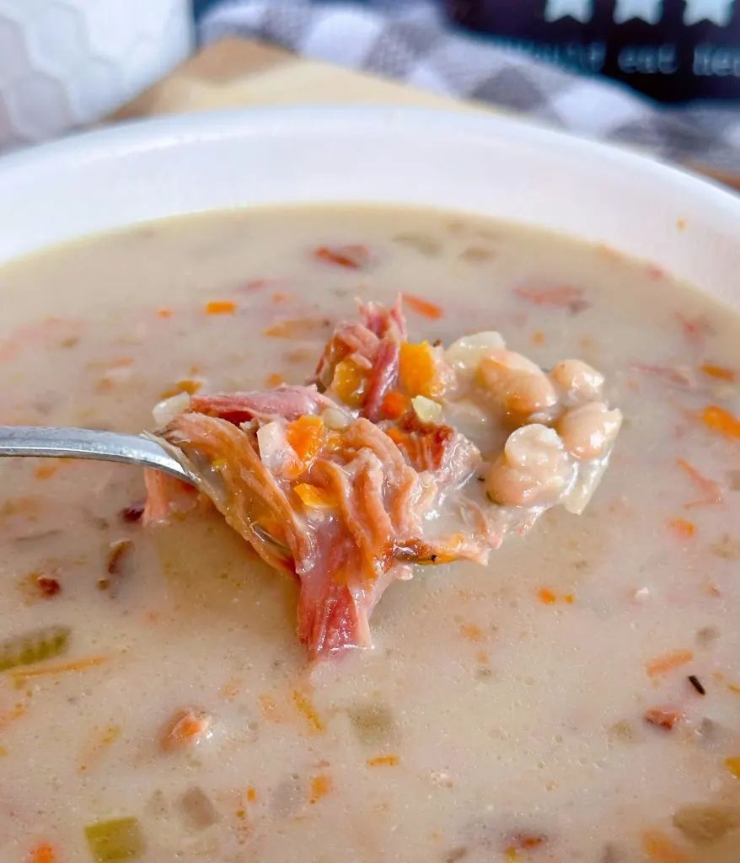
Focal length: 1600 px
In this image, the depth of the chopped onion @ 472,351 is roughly 25 cm.
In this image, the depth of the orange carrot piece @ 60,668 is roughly 22 cm.
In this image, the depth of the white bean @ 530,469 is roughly 23 cm.
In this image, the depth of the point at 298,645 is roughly 22 cm.
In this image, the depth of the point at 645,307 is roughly 28 cm.
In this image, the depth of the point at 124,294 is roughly 28 cm.
